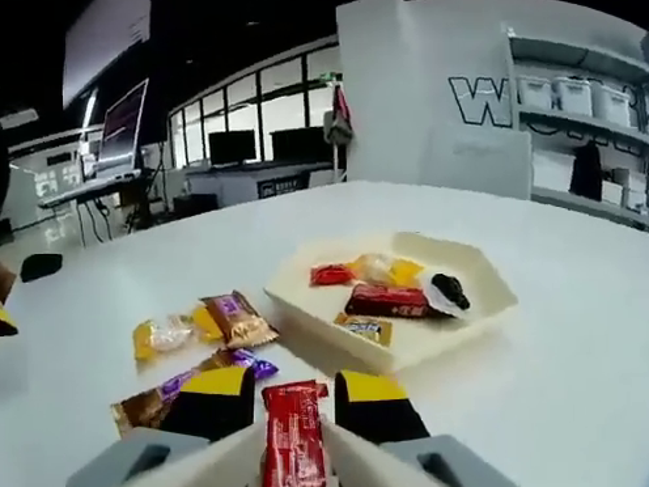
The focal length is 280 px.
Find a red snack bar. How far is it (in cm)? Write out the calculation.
Pixel: (329, 274)
Opposite edges: (310, 276), (352, 273)
Apparent size = √((352 - 310)² + (276 - 273)²) = 42 px
Actual size ≈ 4.0 cm
Depth = focal length · actual size / apparent size = 280 · 4.0 / 42 = 26.7 cm
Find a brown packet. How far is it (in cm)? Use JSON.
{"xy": [244, 329], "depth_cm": 19.4}
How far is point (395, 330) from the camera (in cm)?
18.6
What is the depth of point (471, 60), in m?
1.621
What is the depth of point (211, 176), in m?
2.450
